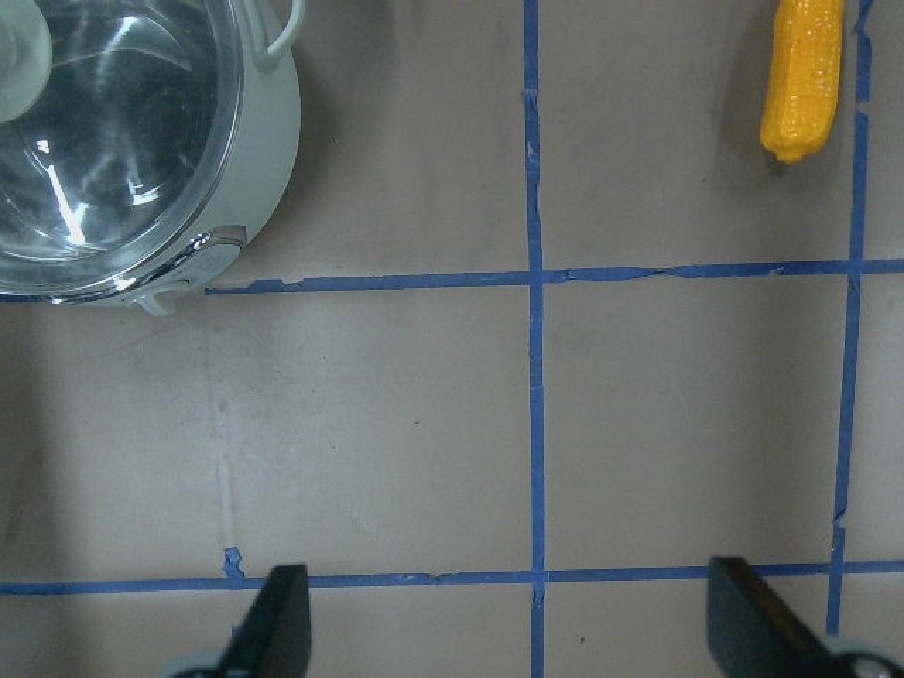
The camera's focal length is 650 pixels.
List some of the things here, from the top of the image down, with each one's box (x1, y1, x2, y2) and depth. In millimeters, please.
- yellow toy corn: [760, 0, 845, 164], 432 mm
- white pot with lid: [0, 0, 304, 315], 423 mm

